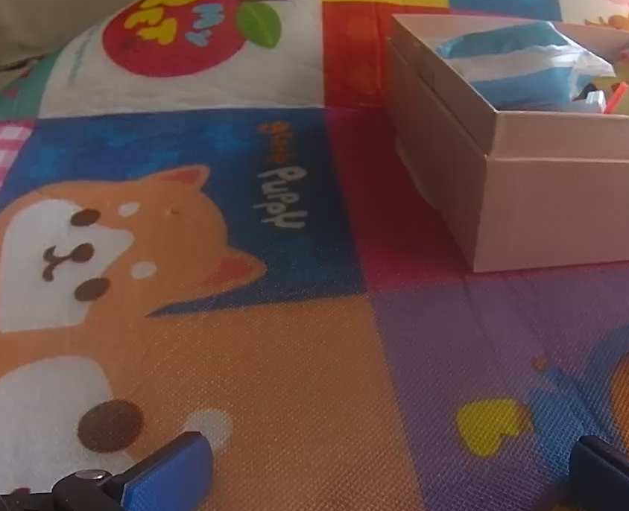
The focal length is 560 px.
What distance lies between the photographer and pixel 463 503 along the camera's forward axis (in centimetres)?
13.4

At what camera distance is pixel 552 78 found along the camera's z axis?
0.24 m

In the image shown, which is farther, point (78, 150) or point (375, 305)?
point (78, 150)

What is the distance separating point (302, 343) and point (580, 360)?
98 millimetres

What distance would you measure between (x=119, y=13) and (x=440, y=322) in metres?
0.36

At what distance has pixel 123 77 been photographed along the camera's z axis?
35.7cm

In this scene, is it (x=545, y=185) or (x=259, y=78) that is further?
(x=259, y=78)

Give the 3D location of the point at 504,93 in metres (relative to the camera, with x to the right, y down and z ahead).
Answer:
(0.088, -0.079, 0.248)

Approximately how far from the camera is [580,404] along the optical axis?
0.16 m

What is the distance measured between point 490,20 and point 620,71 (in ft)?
0.31

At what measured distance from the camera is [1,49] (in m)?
0.95

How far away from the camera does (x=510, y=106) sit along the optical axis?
0.25 metres

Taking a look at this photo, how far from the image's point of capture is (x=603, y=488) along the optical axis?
104 mm

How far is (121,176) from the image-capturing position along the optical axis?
0.30 metres

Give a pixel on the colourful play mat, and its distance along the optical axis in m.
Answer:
[312,381], 0.177 m

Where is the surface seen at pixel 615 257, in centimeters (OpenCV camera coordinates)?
(12.8, -0.1, 21.4)

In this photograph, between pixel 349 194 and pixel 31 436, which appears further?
pixel 349 194

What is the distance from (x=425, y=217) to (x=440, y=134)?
0.04 meters
